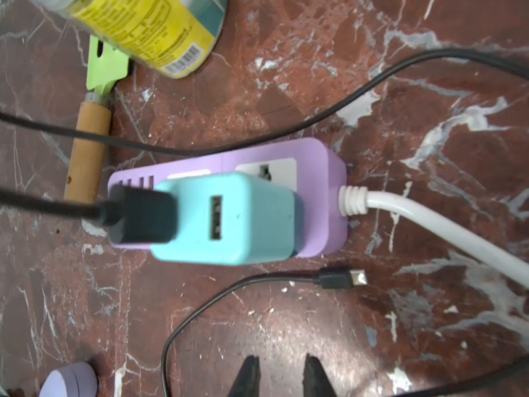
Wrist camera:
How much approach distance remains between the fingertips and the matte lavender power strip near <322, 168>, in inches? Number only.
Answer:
2
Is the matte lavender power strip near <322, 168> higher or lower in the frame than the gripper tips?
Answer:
higher
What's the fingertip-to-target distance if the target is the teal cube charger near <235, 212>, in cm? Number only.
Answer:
6
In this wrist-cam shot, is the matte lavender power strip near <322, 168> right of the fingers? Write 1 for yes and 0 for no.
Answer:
1
